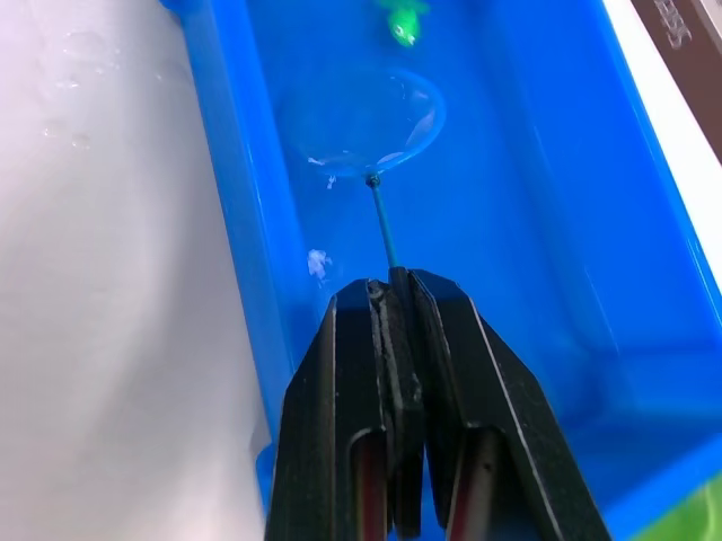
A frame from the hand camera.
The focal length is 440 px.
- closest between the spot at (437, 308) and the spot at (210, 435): the spot at (437, 308)
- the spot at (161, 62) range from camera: 19.4 cm
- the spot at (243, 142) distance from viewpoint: 11.5 cm
